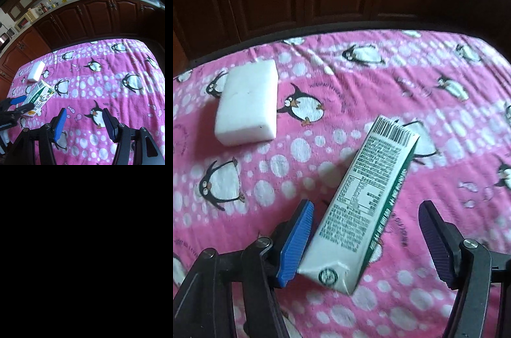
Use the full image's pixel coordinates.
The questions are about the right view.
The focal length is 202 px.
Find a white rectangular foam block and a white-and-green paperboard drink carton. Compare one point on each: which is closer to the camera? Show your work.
White rectangular foam block: pixel (248, 103), depth ≈ 15.9 cm
White-and-green paperboard drink carton: pixel (369, 200), depth ≈ 11.8 cm
Compare the depths: 11.8 < 15.9
Answer: white-and-green paperboard drink carton
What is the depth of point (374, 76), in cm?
22.9
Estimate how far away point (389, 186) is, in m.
0.12
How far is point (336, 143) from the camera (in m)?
0.19
